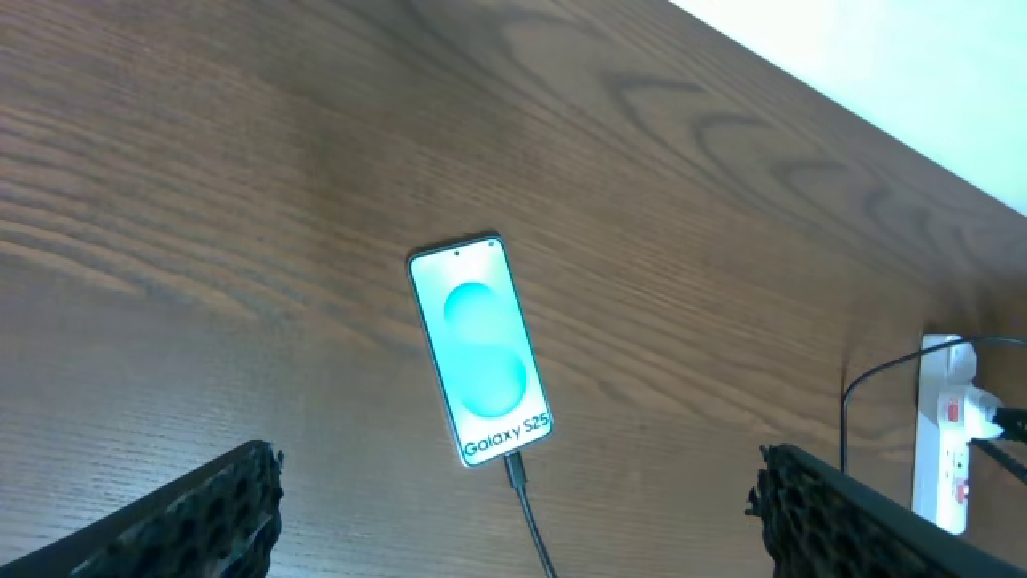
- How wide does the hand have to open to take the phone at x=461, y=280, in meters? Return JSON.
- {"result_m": 0.067}
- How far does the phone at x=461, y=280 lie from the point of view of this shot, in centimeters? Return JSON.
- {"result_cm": 35.3}
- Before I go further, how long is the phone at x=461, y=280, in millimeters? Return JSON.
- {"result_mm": 150}
